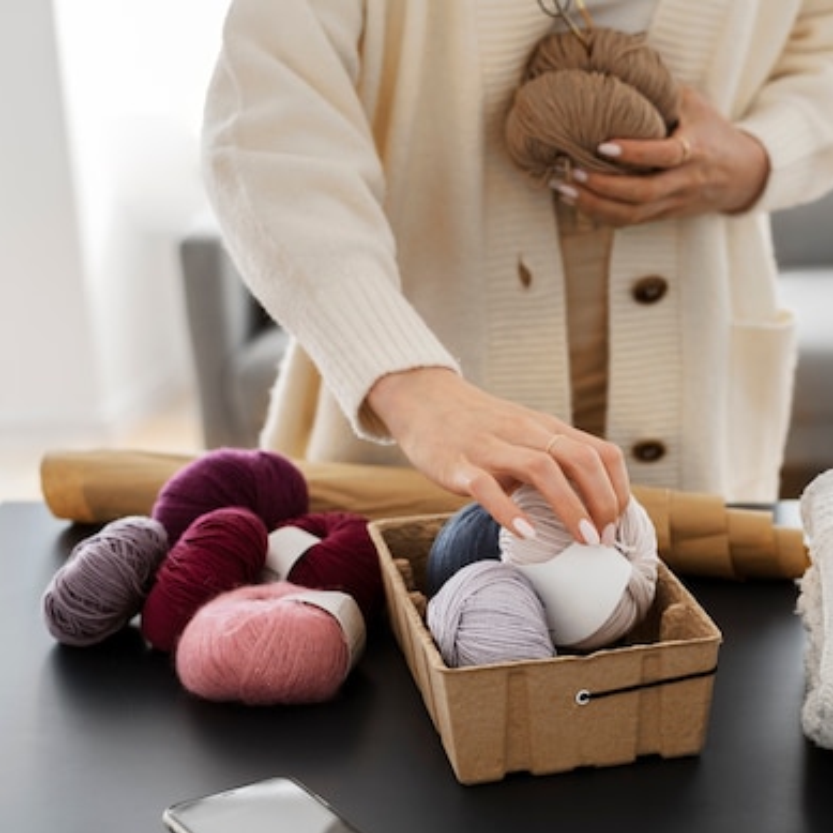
Operator: To grasp the white yarn ball at 624,544, what opening width is needed?
Robot: 10 cm
Operator: Could you tell me whether the brown yarn skein would fit into a gap 4 cm wide? Return a boolean.
Robot: false
